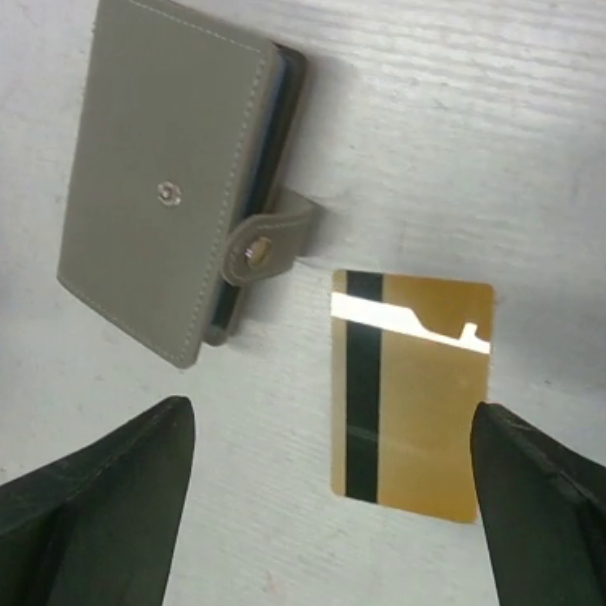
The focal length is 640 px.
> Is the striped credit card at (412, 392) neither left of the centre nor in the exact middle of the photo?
yes
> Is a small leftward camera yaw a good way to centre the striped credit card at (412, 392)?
no
